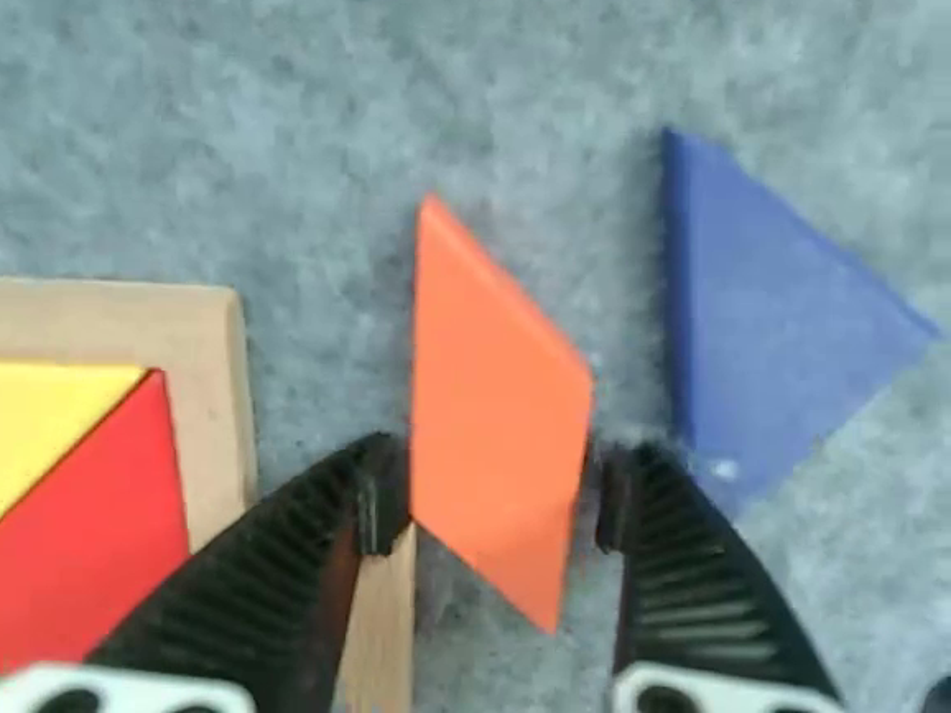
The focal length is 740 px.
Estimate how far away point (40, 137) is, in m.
0.102
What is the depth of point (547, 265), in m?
0.107
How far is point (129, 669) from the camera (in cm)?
7.6
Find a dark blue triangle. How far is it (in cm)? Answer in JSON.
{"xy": [792, 335], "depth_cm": 9.8}
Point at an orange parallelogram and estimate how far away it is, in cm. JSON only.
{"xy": [502, 387], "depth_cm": 10.4}
